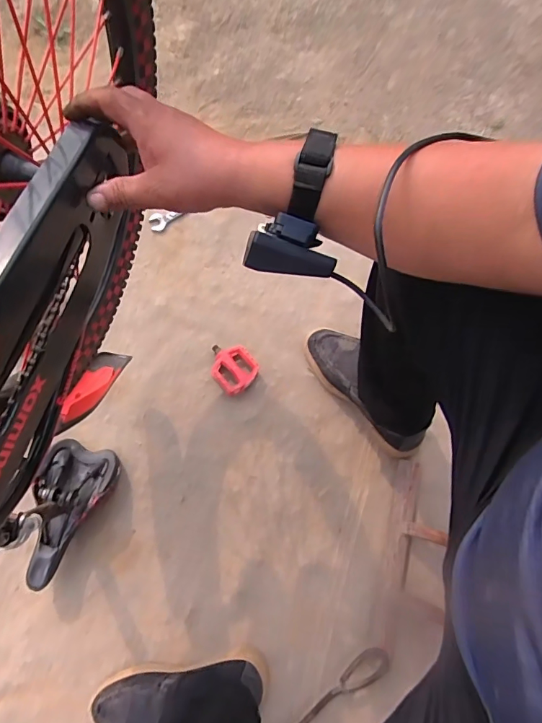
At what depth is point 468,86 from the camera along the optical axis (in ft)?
3.111

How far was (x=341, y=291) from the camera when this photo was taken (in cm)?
86.1

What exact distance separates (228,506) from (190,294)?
1.333 feet

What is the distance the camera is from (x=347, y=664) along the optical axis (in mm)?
698

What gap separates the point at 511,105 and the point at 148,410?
36.78 inches

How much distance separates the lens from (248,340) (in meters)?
0.814

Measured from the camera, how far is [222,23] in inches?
39.84

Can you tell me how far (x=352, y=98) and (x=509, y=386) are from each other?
794 millimetres

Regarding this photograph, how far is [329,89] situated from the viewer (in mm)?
961

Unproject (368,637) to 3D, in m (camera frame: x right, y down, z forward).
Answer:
(0.151, 0.443, 0.711)

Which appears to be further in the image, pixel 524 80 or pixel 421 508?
pixel 524 80

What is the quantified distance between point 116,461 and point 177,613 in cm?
27.1

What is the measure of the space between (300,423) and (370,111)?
65.4cm

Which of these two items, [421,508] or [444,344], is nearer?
[444,344]

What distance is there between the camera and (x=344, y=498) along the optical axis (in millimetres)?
758

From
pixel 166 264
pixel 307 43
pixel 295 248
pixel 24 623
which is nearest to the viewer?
pixel 295 248

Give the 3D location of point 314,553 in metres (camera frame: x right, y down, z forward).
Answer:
(0.067, 0.323, 0.736)

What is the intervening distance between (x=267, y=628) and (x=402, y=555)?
25.0 centimetres

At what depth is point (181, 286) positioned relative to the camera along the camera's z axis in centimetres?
85.3

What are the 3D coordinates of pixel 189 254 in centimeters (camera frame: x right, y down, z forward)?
(-17.1, -21.7, 87.4)

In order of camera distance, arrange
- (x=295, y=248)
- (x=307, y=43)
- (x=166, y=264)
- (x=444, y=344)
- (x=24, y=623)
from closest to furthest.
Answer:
(x=295, y=248) < (x=444, y=344) < (x=24, y=623) < (x=166, y=264) < (x=307, y=43)

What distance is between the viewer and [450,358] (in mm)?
477

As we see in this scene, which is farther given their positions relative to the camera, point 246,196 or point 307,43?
point 307,43
